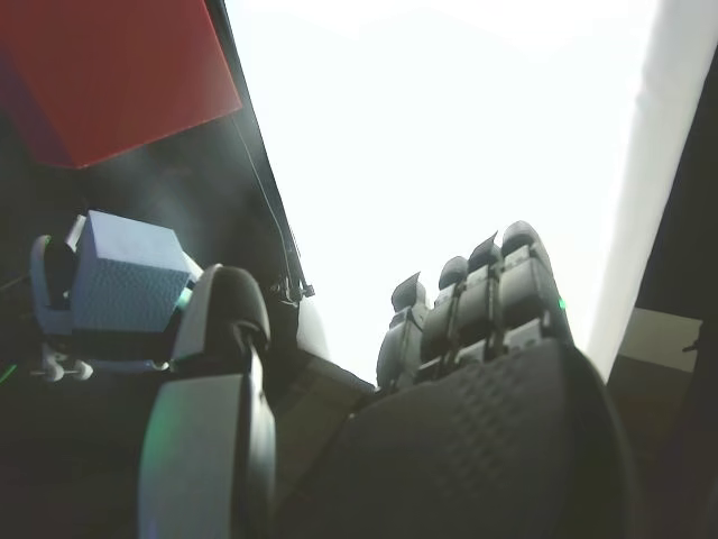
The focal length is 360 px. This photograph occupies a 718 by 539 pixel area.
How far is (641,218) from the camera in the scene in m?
0.306

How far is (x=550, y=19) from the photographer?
0.260 m

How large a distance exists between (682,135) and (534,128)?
11.0 centimetres

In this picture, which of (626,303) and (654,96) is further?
(626,303)

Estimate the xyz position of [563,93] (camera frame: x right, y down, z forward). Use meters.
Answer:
(0.149, -0.147, 0.283)

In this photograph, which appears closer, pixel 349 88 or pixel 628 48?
pixel 628 48

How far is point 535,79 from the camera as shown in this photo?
286 mm

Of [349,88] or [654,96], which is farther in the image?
[349,88]

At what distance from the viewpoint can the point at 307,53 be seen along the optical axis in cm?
36.9

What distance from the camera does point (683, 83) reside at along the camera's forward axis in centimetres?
24.4

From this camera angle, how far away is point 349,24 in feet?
1.085

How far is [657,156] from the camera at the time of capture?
27.6 centimetres

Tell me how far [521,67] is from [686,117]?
13.0 cm

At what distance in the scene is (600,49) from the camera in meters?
0.255

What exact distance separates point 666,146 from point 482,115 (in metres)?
0.150

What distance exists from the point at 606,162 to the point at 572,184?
3.2cm

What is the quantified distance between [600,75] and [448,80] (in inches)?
4.88

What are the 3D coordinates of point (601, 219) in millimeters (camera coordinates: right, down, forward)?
(204, -50, 322)

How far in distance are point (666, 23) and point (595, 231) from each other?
16.7 centimetres

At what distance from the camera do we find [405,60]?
0.327m

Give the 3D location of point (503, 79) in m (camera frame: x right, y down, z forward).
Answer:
(0.104, -0.166, 0.297)
